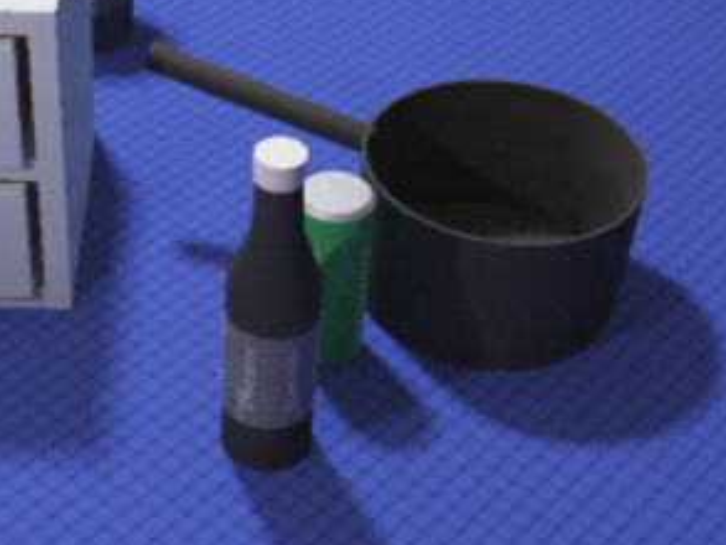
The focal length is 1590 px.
For the pot at (476, 187) versus the point at (258, 201), closer to the camera is the point at (258, 201).
Of the point at (239, 442) and the point at (211, 281), the lower depth value goes to the point at (239, 442).
Judging by eye, the point at (167, 268) is 46.3 inches from the camera.
The point at (97, 43) appears at a camera distance of 54.8 inches.
The distance between the lens and the point at (261, 407) is 38.9 inches.
The point at (382, 256) is at a depth of 43.5 inches.
